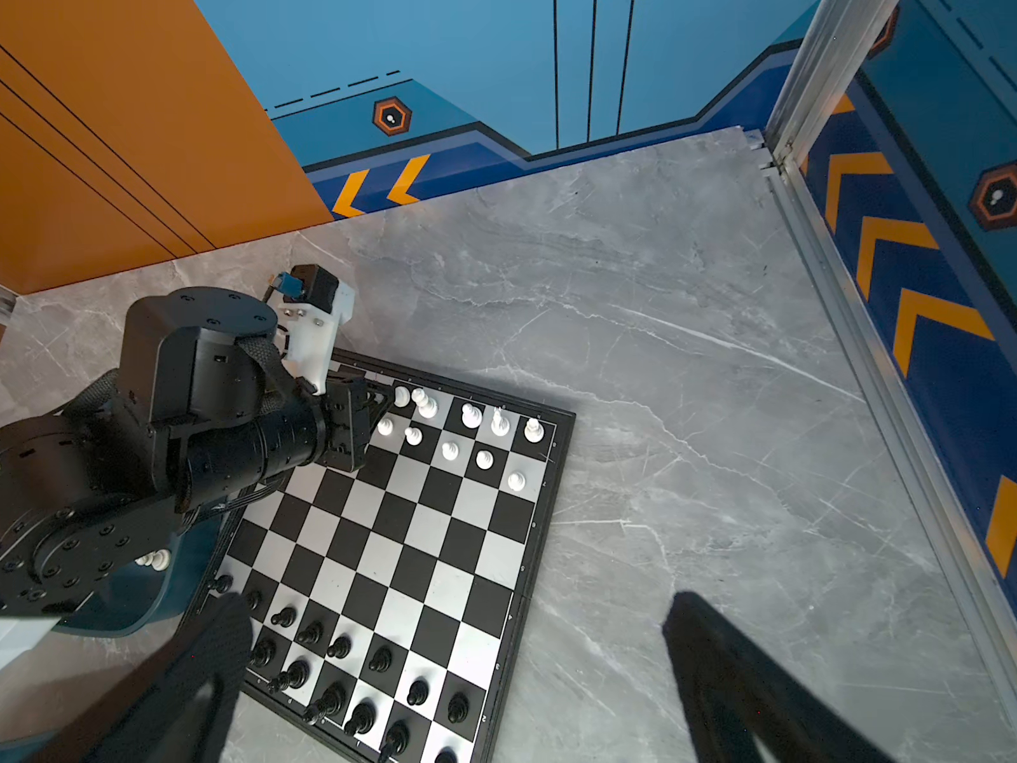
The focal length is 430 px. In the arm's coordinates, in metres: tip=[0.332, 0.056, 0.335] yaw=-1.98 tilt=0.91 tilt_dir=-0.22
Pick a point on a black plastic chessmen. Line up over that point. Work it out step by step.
Black plastic chessmen: pixel (362, 719)
Going straight down, the gripper lands at: (536, 585)
Error right in the image ≈ -0.145 m
Error up in the image ≈ -0.090 m
Image right, in the arm's axes = (cos(yaw), sin(yaw)) = (cos(-1.98), sin(-1.98)) = (-0.398, -0.917)
Image up, in the arm's axes = (-sin(yaw), cos(yaw)) = (0.917, -0.398)
Move = error right × image right + error up × image up = -0.145 × (-0.398, -0.917) + (-0.090) × (0.917, -0.398) = (-0.025, 0.169) m
Goal = tip + move = (0.332, 0.056) + (-0.025, 0.169) = (0.307, 0.225) m
Length of the move = √((-0.025)² + 0.169²) = 0.171 m
Lined up to begin with (within 0.02 m)? 0.171 ≥ 0.02, so no
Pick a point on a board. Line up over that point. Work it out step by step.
Board: pixel (400, 552)
Going straight down, the gripper lands at: (536, 585)
Error right in the image ≈ -0.123 m
Error up in the image ≈ 0.027 m
Image right, in the arm's axes = (cos(yaw), sin(yaw)) = (cos(-1.98), sin(-1.98)) = (-0.398, -0.917)
Image up, in the arm's axes = (-sin(yaw), cos(yaw)) = (0.917, -0.398)
Move = error right × image right + error up × image up = -0.123 × (-0.398, -0.917) + 0.027 × (0.917, -0.398) = (0.074, 0.102) m
Goal = tip + move = (0.332, 0.056) + (0.074, 0.102) = (0.406, 0.158) m
Length of the move = √(0.074² + 0.102²) = 0.126 m
Lined up to begin with (within 0.02 m)? 0.126 ≥ 0.02, so no
